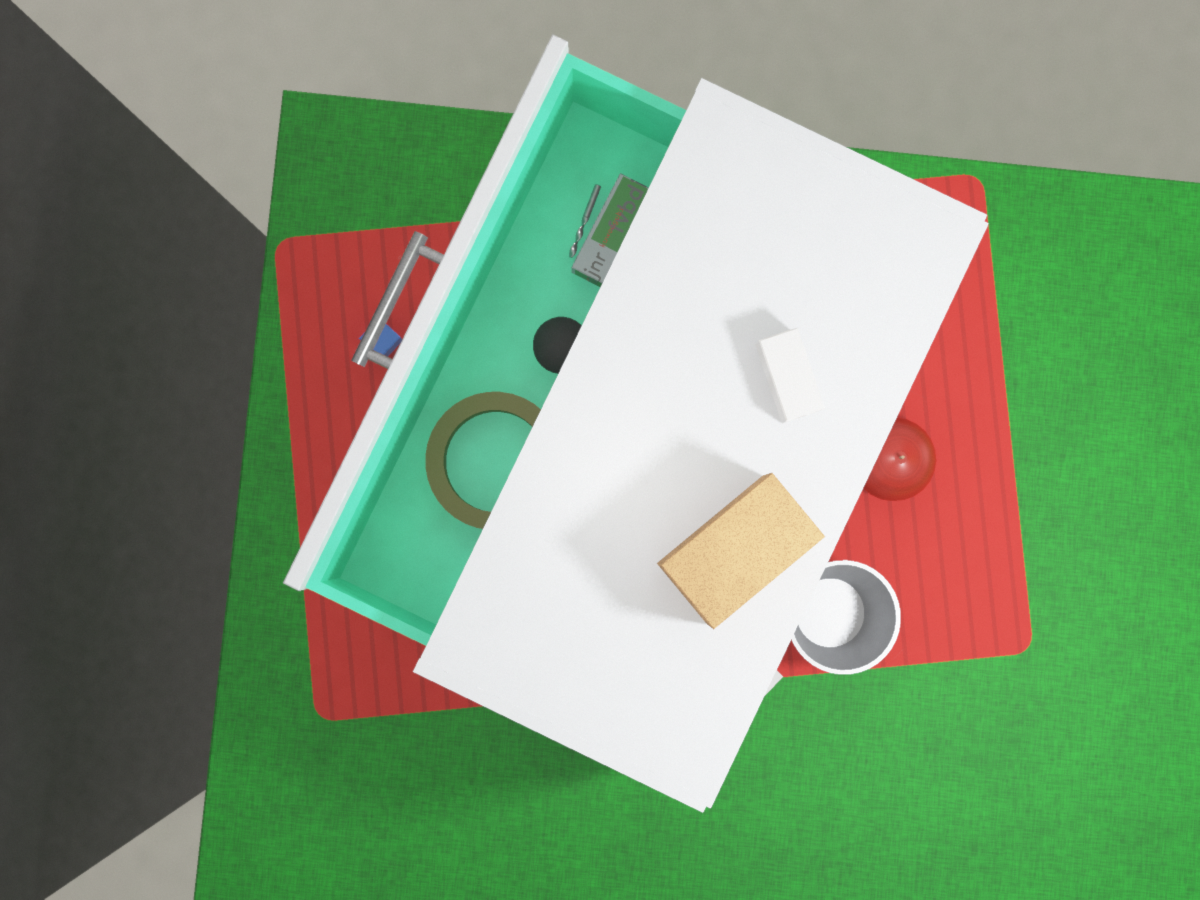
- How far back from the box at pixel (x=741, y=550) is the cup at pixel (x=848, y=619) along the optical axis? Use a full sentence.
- The camera's distance to the cup at pixel (x=848, y=619) is greater than its distance to the box at pixel (x=741, y=550) by 0.33 m.
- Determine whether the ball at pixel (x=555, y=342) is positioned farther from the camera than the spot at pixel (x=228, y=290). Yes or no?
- no
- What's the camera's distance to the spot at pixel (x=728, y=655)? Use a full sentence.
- In this image, the depth of the spot at pixel (x=728, y=655) is roughly 1.16 m.
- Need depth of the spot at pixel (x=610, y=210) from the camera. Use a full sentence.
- In camera coordinates, the spot at pixel (x=610, y=210) has a depth of 1.27 m.
